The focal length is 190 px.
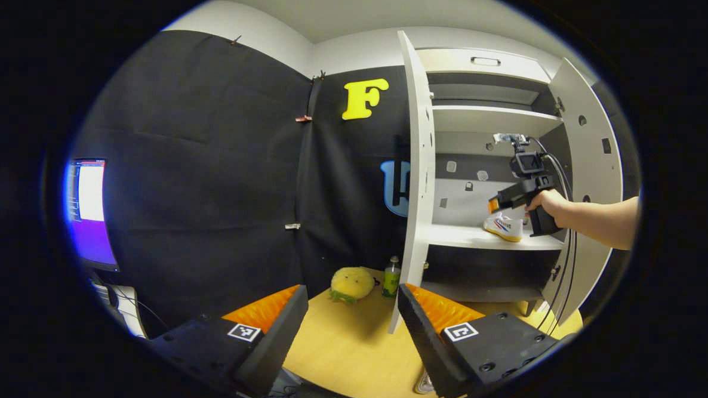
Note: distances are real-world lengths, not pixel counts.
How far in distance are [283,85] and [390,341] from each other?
4.719ft

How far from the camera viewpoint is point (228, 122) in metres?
0.656

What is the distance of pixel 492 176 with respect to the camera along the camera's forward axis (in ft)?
2.074

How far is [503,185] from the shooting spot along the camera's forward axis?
609 millimetres

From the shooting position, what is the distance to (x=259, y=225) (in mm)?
850

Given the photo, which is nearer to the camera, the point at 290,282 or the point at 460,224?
the point at 460,224

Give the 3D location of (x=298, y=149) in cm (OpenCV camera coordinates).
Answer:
(-32.7, -33.0, 105.3)

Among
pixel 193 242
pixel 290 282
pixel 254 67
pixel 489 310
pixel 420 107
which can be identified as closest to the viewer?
pixel 420 107

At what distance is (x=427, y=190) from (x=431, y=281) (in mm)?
427

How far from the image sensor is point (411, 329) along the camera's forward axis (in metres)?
0.096

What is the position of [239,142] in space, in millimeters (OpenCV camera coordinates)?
(-521, -294, 725)

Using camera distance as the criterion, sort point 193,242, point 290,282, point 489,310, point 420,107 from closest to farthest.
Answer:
point 420,107 < point 489,310 < point 193,242 < point 290,282

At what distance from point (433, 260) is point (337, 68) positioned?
4.750ft

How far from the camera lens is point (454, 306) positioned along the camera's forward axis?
3.69 inches

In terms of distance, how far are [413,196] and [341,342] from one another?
1.721 ft

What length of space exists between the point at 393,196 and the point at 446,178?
27.3 cm

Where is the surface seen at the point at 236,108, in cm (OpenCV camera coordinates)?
(-54.7, -48.3, 67.4)

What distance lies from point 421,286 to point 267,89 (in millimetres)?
1255

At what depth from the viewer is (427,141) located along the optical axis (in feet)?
1.191

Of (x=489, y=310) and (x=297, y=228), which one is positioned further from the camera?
(x=297, y=228)

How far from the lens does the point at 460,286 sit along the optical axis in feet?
1.698

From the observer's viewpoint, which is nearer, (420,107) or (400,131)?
(420,107)

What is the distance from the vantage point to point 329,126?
1040 mm
